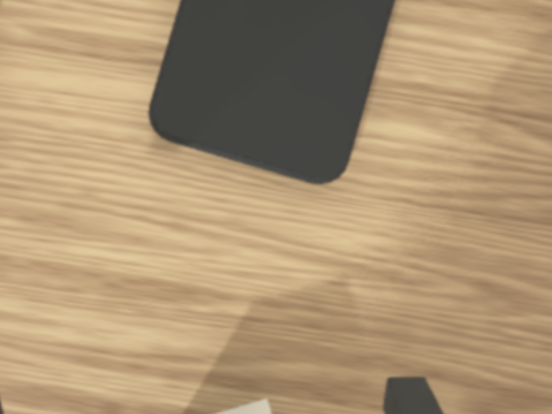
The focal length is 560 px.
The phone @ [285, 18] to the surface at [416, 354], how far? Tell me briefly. About 12.2cm.
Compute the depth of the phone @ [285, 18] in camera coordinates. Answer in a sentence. I'd say 18.4cm.
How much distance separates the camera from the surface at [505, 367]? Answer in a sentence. That's 20.3cm.
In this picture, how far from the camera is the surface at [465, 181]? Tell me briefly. Approximately 20.0cm.
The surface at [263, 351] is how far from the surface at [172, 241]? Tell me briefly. ~4.8cm
